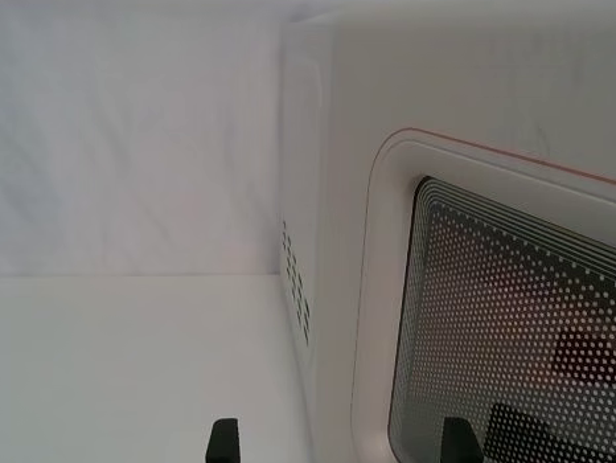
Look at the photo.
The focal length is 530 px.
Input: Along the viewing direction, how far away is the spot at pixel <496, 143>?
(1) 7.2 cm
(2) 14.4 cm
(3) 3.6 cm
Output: (2) 14.4 cm
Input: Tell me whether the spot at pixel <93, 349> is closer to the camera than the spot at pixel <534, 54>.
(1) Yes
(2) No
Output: (2) No
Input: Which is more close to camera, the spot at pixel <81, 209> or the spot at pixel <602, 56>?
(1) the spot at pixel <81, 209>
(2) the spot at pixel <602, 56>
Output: (2) the spot at pixel <602, 56>
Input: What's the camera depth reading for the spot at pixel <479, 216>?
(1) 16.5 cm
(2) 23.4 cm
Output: (1) 16.5 cm
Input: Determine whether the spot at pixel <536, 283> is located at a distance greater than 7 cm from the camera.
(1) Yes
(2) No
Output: (1) Yes
